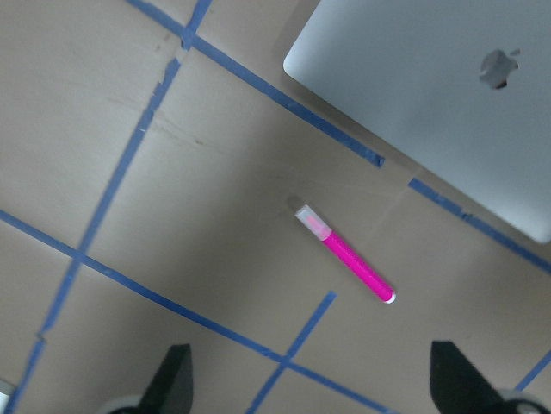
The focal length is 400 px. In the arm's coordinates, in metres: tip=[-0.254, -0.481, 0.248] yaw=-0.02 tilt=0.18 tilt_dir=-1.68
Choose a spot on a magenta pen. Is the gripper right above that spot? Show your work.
Magenta pen: at (305, 215)
Going straight down, the gripper lands at: (293, 195)
Offset right in the image ≈ 0.011 m
Offset up in the image ≈ -0.018 m
Image right, in the arm's axes = (cos(yaw), sin(yaw)) = (cos(-0.02), sin(-0.02)) = (1.000, -0.020)
Image up, in the arm's axes = (-sin(yaw), cos(yaw)) = (0.020, 1.000)
Move = offset right × image right + offset up × image up = 0.011 × (1.000, -0.020) + (-0.018) × (0.020, 1.000) = (0.011, -0.018) m
Goal = tip + move = (-0.254, -0.481) + (0.011, -0.018) = (-0.243, -0.499) m
Length of the move = √(0.011² + (-0.018)²) = 0.021 m
Lined up (within 0.02 m)? 0.021 ≥ 0.02, so no
